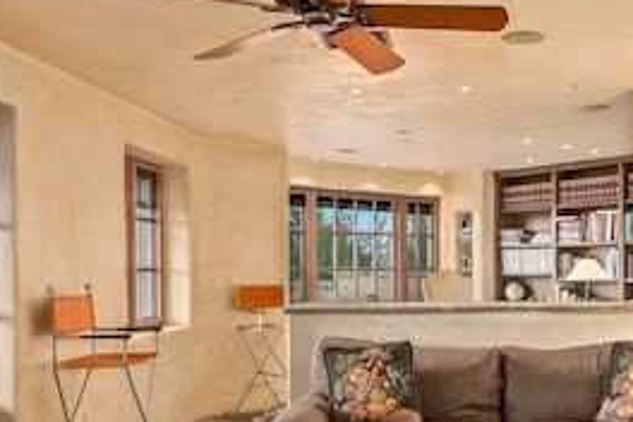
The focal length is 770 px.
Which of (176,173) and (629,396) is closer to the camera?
(629,396)

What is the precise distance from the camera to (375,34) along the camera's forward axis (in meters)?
3.01

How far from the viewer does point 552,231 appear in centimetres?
793

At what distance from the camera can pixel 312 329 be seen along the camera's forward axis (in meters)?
4.53

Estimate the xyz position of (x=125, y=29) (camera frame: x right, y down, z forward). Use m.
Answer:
(-0.88, -0.84, 3.93)

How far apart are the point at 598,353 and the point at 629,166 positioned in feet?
13.4

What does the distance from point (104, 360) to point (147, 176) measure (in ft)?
7.46

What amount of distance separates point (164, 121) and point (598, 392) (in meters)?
3.92

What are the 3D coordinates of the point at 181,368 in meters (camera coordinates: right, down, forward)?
(-1.06, 1.27, 6.28)

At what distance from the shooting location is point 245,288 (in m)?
6.76

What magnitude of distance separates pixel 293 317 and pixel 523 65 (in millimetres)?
1976

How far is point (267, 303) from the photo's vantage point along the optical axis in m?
6.72

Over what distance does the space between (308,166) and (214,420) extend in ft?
9.61

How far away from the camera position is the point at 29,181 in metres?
4.42

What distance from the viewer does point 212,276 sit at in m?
6.80

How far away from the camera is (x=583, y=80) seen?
465 cm

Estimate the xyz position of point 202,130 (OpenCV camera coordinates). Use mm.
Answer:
(-894, -633, 6601)

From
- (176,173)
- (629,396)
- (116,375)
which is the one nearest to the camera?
(629,396)

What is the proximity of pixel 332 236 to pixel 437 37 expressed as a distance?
15.2 feet

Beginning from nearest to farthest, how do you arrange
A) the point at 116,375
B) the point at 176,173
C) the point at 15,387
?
the point at 15,387 < the point at 116,375 < the point at 176,173

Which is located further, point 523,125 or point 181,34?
point 523,125

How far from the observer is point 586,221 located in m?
7.58
